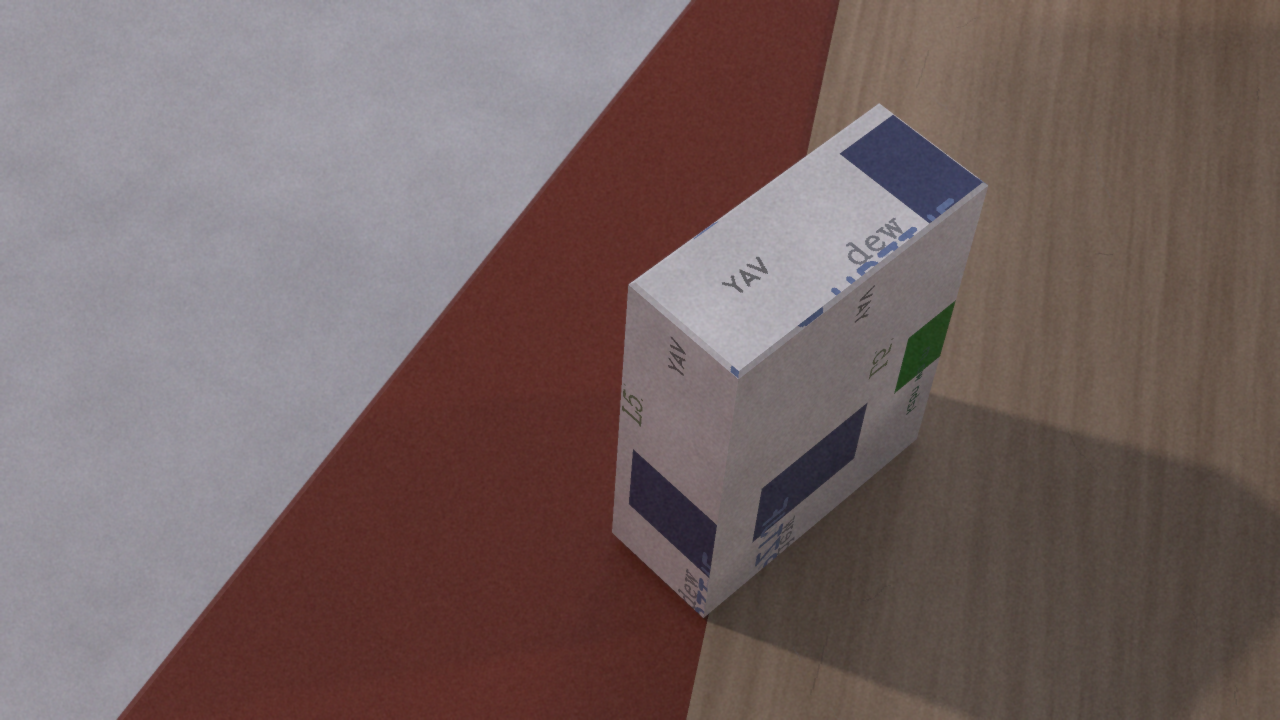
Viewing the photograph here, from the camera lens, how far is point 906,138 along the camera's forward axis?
370 millimetres

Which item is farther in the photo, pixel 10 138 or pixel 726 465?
pixel 10 138

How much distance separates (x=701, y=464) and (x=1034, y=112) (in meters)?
0.170

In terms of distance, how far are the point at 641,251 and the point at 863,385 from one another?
0.305 feet

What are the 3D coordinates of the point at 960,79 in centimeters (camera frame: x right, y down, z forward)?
(7.9, -6.9, 49.7)

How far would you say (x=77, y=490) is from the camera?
49.37 inches

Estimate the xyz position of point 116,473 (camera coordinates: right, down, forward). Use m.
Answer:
(-0.327, 0.071, 1.262)

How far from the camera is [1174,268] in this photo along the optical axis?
46.4 cm

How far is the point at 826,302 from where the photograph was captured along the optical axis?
1.138 feet

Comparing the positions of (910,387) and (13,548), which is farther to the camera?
(13,548)

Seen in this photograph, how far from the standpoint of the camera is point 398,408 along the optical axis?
0.434 m

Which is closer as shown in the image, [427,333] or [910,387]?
[910,387]

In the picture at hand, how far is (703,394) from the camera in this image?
1.149 feet

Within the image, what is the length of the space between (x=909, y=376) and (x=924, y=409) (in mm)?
23

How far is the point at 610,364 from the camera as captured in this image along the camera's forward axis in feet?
1.455

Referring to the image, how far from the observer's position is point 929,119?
1.602 ft

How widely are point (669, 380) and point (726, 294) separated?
2.0 cm
